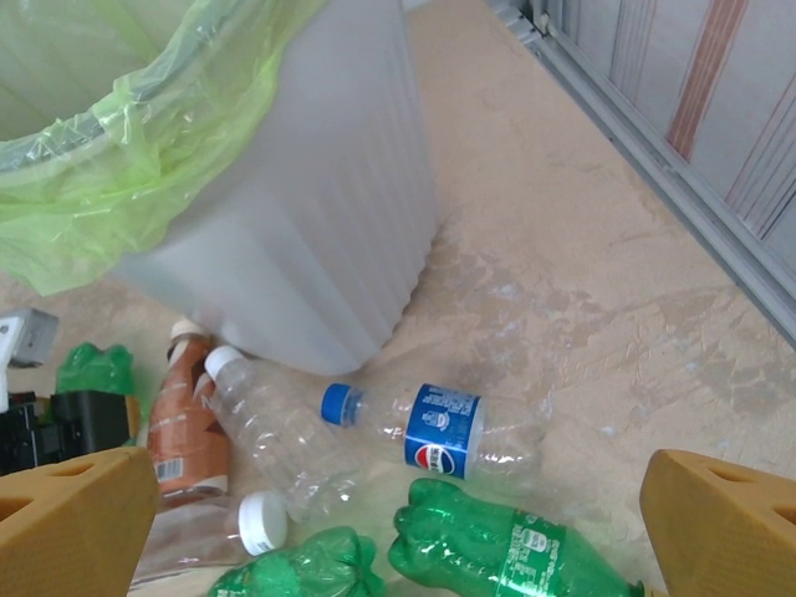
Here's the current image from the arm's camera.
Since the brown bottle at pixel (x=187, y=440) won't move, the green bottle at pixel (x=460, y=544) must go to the left in the image to meet it.
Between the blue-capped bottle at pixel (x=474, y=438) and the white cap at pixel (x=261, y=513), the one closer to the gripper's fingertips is the blue-capped bottle.
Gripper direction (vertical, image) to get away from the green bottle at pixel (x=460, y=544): up.
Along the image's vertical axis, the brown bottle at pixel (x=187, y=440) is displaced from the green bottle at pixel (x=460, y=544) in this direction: up.
